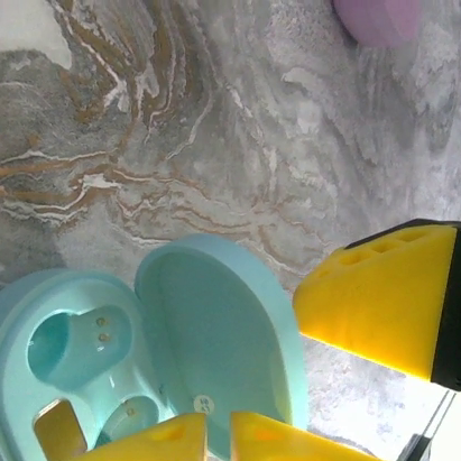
If the light blue charging case at <58, 360> gets towed away from the middle of the image, which side goes last, right or left?
(A) left (B) right
=> (B) right
With 12 o'clock as straight ahead, which is closer to the direction of the pink oval pod at <378, 17> for a viewer at the camera looking where it looks: 9 o'clock or 3 o'clock?
(A) 9 o'clock (B) 3 o'clock
=> (B) 3 o'clock
If you pull the light blue charging case at <58, 360> toward the centre of the photo, on which side of it are you, right or left?
(A) left (B) right
=> (B) right
